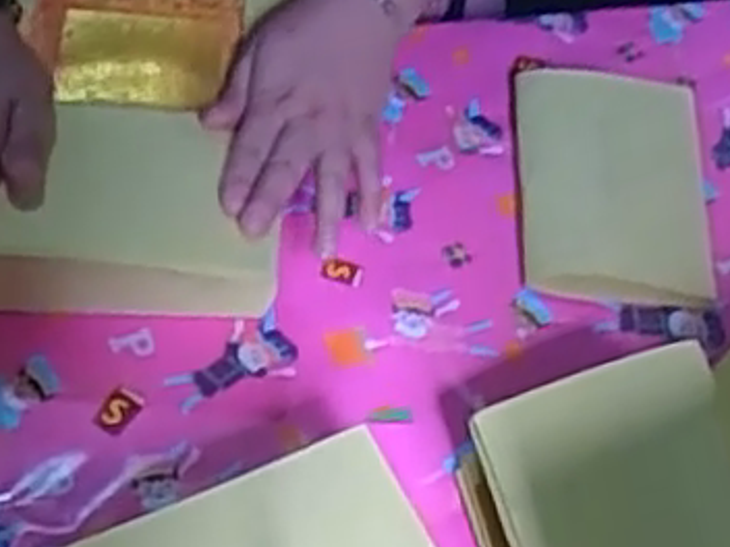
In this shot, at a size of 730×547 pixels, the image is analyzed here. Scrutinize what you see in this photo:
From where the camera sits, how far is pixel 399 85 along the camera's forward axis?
33.14 inches

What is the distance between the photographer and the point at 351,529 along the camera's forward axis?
0.57 metres

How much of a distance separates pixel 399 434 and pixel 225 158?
0.563ft

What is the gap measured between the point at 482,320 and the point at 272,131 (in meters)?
0.17

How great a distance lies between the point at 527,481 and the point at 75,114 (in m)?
0.31

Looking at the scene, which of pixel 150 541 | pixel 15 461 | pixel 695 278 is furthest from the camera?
pixel 695 278

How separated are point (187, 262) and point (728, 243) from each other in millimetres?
337

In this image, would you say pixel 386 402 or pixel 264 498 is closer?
pixel 264 498

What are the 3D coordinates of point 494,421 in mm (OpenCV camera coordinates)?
(62, 71, 649)

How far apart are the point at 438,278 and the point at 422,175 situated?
7.6 centimetres

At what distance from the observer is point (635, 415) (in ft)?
2.04

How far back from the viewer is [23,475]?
0.68 meters

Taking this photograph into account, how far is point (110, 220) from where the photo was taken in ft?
2.20

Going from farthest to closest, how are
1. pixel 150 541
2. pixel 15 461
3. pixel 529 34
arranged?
pixel 529 34 → pixel 15 461 → pixel 150 541

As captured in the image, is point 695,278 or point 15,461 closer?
point 15,461

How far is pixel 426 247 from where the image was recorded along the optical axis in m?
0.79

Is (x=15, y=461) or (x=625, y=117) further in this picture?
(x=625, y=117)

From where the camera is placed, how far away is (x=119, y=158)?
70.5 centimetres

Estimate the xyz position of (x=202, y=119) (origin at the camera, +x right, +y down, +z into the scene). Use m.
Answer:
(-0.087, -0.082, 0.720)

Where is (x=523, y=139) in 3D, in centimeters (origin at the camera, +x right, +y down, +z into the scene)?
(9.5, -8.0, 82.0)

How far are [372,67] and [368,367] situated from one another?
0.536ft

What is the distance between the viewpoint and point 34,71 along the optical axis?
28.09 inches

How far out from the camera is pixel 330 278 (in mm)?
771
